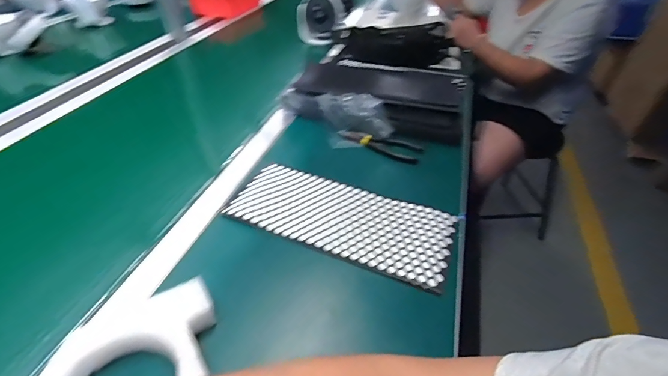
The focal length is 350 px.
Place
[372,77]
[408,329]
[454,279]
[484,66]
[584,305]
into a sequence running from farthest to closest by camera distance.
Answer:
[584,305]
[484,66]
[372,77]
[454,279]
[408,329]

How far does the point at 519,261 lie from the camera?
5.164 ft

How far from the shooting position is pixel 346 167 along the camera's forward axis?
808 mm

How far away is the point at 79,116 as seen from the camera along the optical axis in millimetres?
810

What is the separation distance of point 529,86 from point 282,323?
104.8 centimetres

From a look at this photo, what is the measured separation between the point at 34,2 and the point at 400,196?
1337mm

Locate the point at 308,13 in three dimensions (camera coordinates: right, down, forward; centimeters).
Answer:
(-7.6, -51.7, 104.0)

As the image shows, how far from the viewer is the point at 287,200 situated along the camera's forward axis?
53.0cm

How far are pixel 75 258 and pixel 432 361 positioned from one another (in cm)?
81.1

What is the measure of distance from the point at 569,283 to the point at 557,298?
88mm

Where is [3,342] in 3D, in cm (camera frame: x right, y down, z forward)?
(-61.7, 28.9, 65.5)

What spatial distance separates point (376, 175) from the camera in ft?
2.59

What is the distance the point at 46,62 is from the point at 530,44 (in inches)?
54.84

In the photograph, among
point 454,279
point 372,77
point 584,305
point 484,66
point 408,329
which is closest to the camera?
point 408,329

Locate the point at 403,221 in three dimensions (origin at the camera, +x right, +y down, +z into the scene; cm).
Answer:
(10.1, 4.8, 50.6)

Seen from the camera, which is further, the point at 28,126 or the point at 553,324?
the point at 553,324

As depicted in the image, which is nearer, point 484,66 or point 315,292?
point 315,292

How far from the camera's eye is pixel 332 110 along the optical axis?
25.71 inches

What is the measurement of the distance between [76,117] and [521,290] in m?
1.75

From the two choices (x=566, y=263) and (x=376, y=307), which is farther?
(x=566, y=263)

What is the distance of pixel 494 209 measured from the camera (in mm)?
1504

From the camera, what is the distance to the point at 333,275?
1.418 feet

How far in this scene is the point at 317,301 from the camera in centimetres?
41.0
